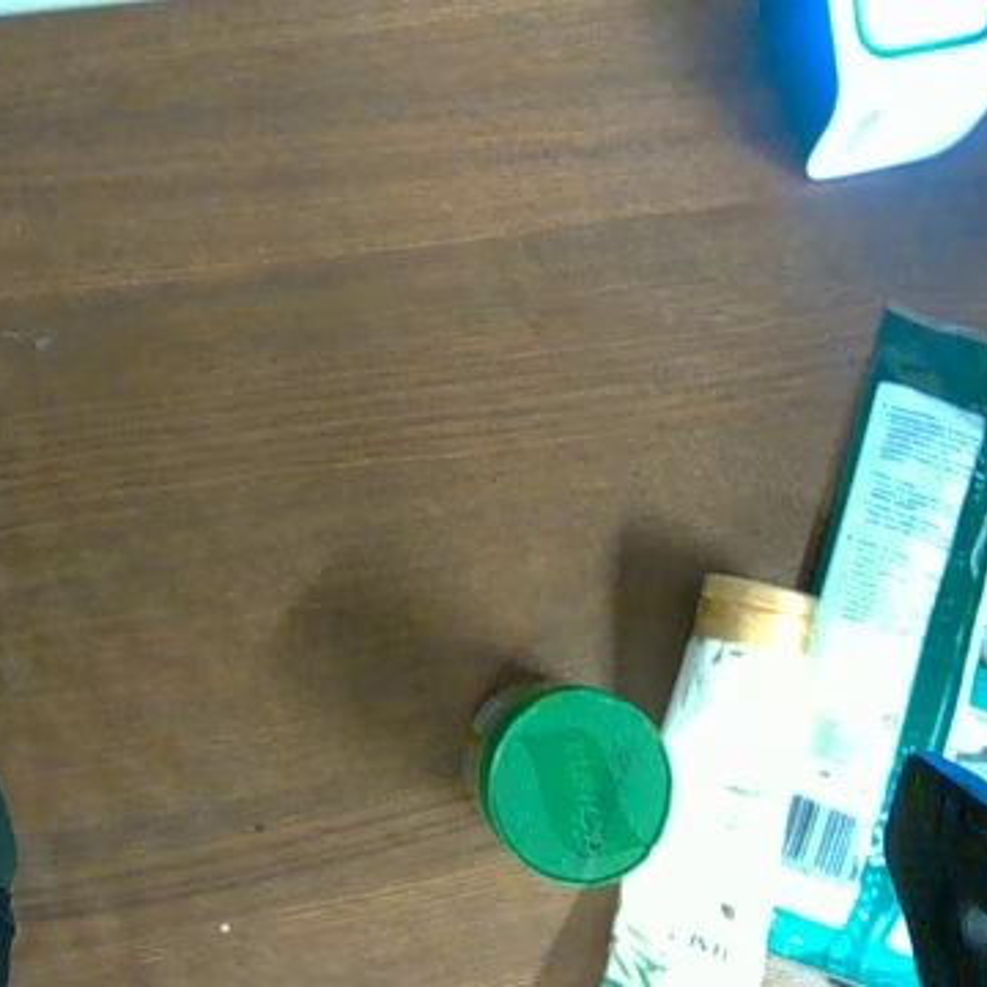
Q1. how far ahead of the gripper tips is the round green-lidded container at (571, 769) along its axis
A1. Measured along the approach axis, the fingertips are short of the round green-lidded container at (571, 769) by 6.5 in.

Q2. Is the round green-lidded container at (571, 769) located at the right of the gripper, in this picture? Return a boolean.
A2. True

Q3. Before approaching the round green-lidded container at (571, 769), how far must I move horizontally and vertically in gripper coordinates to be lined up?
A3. To line the gripper up with the round green-lidded container at (571, 769) in its own frame, it should move 1.6 in right and 5.8 in down.

